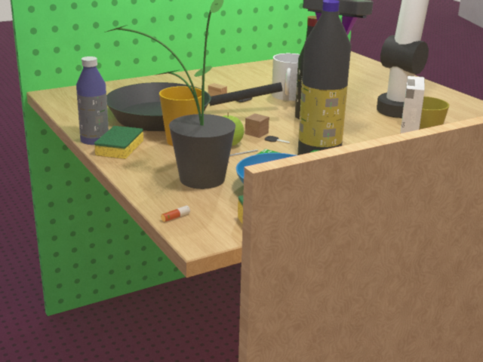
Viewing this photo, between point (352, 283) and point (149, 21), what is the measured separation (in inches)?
44.21

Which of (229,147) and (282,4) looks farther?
(282,4)

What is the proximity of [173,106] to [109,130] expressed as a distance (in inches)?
5.89

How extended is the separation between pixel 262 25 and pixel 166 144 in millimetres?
709

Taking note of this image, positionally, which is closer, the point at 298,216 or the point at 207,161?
the point at 298,216

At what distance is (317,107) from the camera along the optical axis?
4.369 feet

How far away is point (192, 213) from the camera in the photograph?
3.882ft

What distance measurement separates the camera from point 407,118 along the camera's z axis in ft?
4.321

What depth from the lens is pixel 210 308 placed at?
208.3 centimetres

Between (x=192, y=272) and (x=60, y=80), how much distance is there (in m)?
0.910

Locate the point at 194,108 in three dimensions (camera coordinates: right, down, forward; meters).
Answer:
(-0.095, -0.146, 1.409)

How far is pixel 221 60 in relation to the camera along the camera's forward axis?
78.72 inches

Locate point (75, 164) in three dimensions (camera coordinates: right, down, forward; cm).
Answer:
(-44.7, -4.4, 189.3)

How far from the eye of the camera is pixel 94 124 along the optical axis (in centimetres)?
142.9

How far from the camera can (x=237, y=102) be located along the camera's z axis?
171.5 cm

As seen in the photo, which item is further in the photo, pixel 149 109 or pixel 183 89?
pixel 149 109

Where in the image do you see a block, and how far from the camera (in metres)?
(256,125), 1.498 metres

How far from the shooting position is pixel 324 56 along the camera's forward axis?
1.289m
